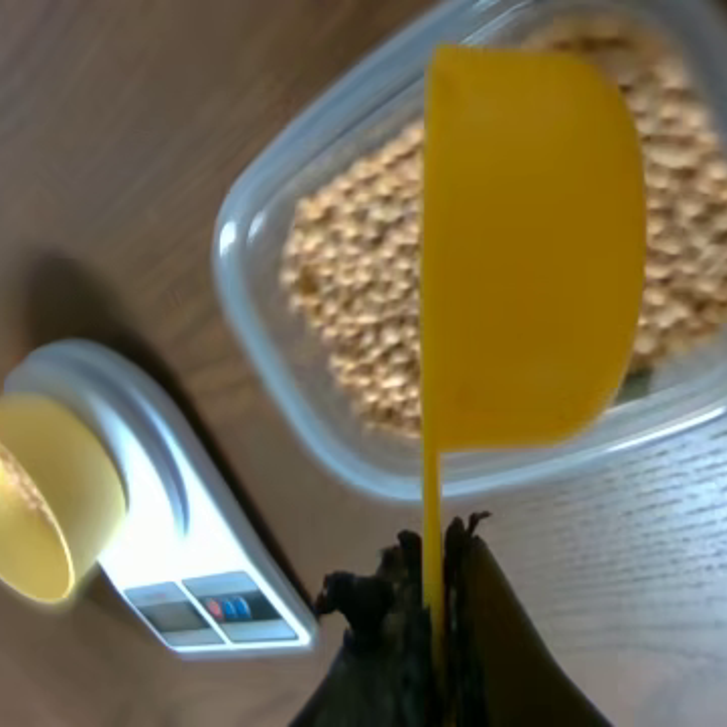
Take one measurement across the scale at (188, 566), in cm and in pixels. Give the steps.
Real size: about 22.3 cm
Edges: (46, 346), (248, 653)
Size in the image = sqrt((248 - 46)^2 + (653 - 346)^2) = 367 px
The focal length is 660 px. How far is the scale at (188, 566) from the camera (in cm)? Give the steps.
Depth = focal length * real size / size in the image = 660 * 22.3 / 367 = 40.1 cm
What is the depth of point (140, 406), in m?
0.347
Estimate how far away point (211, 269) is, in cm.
31.6
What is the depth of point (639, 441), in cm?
16.9
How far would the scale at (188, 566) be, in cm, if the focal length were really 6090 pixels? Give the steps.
Depth = focal length * real size / size in the image = 6090 * 22.3 / 367 = 370.0 cm
